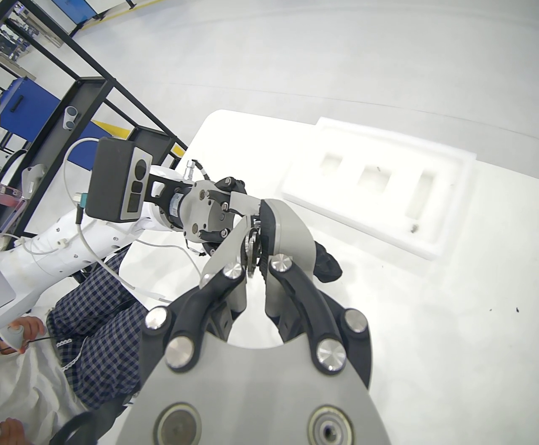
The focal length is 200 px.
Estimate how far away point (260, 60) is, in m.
1.586
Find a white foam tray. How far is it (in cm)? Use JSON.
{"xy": [303, 185], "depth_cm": 42.7}
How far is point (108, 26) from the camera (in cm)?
320.3
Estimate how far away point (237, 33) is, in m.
1.815
